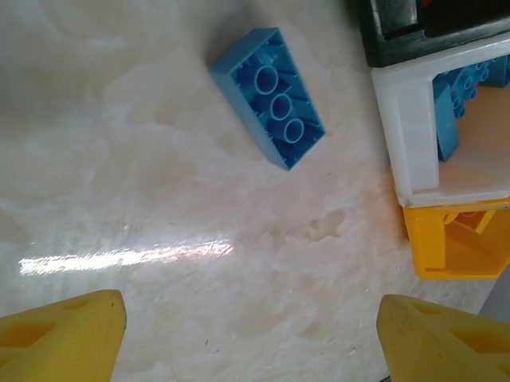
Question: If this photo were printed on clear film and viewed from the back, would the blue brick near (447, 129) be on the right or left of the light blue lego near (256, 75)?
Answer: left

Question: Suppose the lens is sharp at the distance of the blue brick near (447, 129). Is the light blue lego near (256, 75) blurry from being behind the focus or in front of the focus?
Answer: in front of the focus

Question: Measuring how far the blue brick near (447, 129) is from the light blue lego near (256, 75), with the tape's end hooked on the blue brick near (447, 129), which way does the tape run across the photo: right or left?
Answer: left

